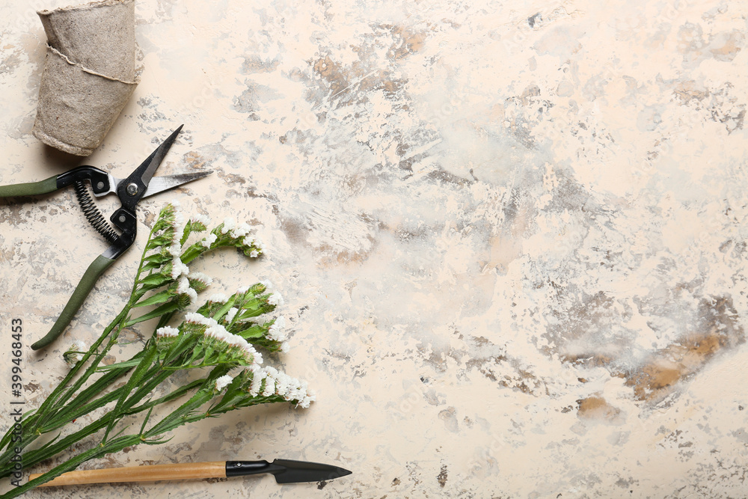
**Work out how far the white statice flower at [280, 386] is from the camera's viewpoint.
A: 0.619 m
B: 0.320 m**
B

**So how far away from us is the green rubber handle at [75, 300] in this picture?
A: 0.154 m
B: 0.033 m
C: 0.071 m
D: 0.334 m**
D

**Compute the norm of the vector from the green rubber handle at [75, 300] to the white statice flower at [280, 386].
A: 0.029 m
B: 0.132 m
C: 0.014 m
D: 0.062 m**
B

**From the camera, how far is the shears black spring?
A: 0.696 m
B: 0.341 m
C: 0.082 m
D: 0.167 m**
B

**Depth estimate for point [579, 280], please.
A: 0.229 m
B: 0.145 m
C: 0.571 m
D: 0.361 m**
D

